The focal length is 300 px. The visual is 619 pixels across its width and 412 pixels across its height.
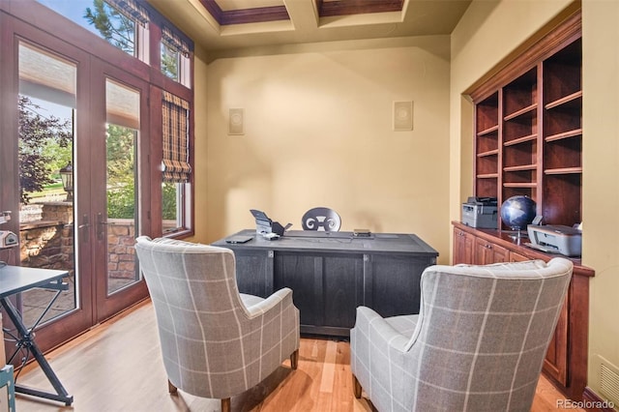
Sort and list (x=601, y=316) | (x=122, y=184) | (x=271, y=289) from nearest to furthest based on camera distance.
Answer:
(x=601, y=316), (x=271, y=289), (x=122, y=184)

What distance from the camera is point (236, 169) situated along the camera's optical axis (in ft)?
15.6

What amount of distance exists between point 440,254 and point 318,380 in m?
2.88

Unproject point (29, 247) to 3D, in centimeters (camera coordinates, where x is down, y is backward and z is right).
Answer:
(31, -232, -213)

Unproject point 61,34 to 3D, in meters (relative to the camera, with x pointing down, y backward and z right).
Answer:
(-1.40, -2.47, -2.02)

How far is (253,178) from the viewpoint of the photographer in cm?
470

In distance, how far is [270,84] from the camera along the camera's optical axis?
4605 mm

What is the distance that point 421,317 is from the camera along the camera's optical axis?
1236 millimetres

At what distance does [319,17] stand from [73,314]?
4309mm

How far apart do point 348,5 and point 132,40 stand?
266cm

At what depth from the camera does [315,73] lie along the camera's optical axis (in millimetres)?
4480

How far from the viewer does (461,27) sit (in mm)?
3770

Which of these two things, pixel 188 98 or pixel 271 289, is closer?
pixel 271 289

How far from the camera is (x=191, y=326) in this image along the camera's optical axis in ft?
5.21

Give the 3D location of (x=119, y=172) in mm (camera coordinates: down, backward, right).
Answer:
(-347, -3158, -1974)

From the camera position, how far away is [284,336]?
1.97 m

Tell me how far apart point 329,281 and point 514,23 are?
268cm

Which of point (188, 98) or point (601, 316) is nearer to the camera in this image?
point (601, 316)

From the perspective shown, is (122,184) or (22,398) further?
(122,184)

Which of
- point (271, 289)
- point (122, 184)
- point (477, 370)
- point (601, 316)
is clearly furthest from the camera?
point (122, 184)

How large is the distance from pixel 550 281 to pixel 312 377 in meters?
1.59

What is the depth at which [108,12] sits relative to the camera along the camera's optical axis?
303cm

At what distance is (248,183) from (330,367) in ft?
10.3
